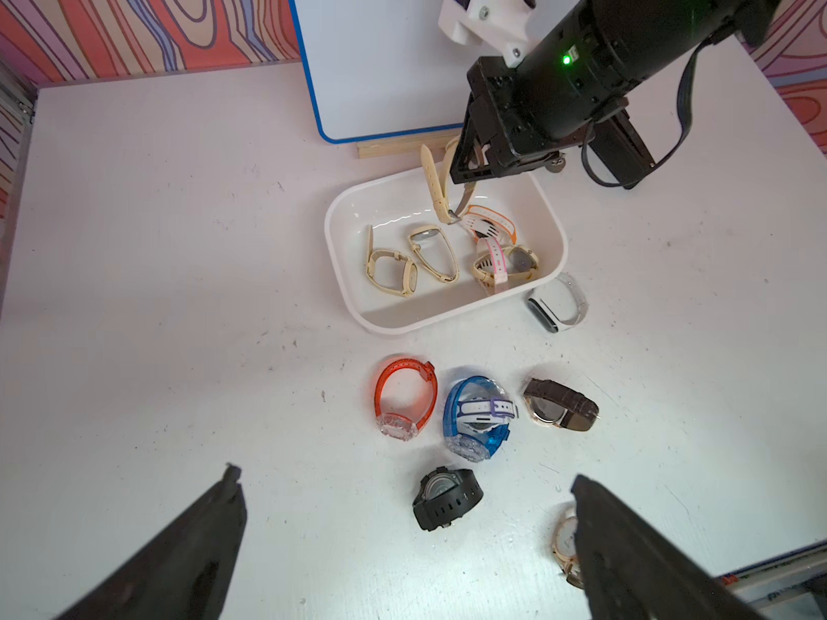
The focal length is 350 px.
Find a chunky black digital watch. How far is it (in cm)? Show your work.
Location: (445, 496)
Endpoints: (414, 514), (474, 476)
Apparent size = sqrt((474 - 414)**2 + (514 - 476)**2) = 71 px
True size ~ 6.0 cm
Depth = focal length * true size / apparent size = 350 * 6.0 / 71 = 29.6 cm
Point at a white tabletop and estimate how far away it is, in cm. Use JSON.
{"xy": [148, 269], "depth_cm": 39.9}
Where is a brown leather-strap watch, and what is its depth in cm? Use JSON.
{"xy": [559, 411], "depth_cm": 35.2}
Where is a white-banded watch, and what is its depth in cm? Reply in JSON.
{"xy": [559, 304], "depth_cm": 41.2}
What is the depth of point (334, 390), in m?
0.365
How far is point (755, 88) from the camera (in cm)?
55.8
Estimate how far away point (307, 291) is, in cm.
40.0
